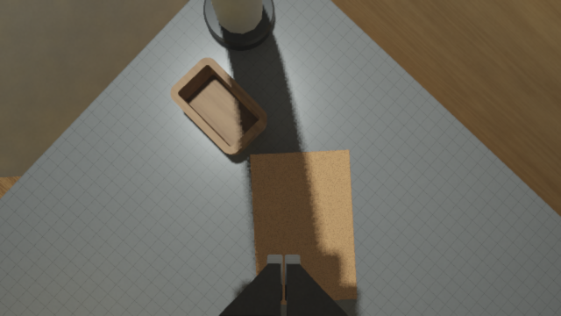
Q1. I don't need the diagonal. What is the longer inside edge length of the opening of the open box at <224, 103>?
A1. 87mm.

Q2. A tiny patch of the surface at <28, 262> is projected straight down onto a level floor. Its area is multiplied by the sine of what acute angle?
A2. 90°.

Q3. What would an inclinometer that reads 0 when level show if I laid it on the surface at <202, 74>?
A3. 89°.

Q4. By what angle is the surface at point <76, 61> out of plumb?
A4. 0°.

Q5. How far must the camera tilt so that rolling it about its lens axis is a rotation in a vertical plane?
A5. 87°.

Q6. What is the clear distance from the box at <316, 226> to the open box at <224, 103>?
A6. 13mm.

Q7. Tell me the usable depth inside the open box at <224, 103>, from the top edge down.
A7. 43mm.

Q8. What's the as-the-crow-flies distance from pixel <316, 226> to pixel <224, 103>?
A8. 191mm.

